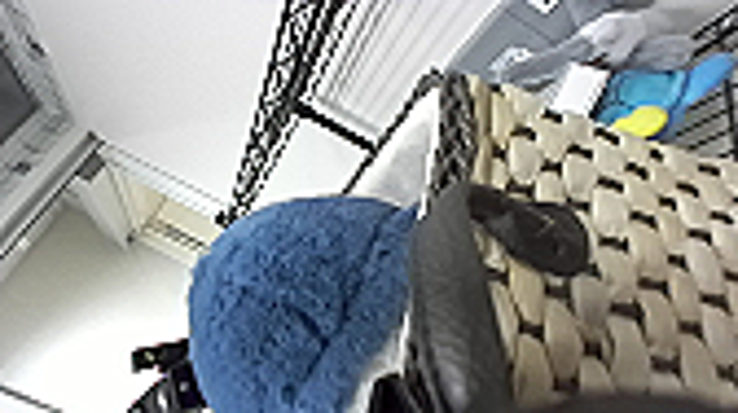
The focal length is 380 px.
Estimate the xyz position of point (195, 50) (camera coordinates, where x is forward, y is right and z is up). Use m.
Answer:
(0.929, -0.396, 0.388)

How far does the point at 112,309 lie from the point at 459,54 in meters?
2.63

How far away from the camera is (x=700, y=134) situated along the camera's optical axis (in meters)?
0.41

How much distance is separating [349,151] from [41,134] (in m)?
1.20

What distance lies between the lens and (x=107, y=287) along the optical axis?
96.25 inches

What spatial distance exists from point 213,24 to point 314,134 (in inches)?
13.56

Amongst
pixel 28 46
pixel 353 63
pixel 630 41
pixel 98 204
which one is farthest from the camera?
pixel 98 204

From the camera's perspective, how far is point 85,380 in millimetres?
2252

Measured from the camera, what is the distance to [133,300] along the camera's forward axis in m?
2.49

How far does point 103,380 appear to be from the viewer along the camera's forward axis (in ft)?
7.51

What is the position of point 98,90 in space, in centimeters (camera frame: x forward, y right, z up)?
(123.1, -83.8, 38.8)

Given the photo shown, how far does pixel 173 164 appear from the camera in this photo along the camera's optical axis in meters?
1.50

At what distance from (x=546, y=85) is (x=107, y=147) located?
65.32 inches

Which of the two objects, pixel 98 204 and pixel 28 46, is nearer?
pixel 28 46

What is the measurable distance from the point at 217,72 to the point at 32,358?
89.97 inches

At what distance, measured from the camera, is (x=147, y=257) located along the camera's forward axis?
2602mm

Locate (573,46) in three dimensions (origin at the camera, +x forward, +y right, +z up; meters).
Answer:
(0.425, 0.240, 0.183)

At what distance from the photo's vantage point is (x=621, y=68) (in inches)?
17.69

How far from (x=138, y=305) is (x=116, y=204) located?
2.641ft

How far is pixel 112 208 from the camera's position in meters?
2.05

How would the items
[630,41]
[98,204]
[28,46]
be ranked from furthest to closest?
1. [98,204]
2. [28,46]
3. [630,41]

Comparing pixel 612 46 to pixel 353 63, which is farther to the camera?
pixel 353 63

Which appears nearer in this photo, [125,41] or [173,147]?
[125,41]
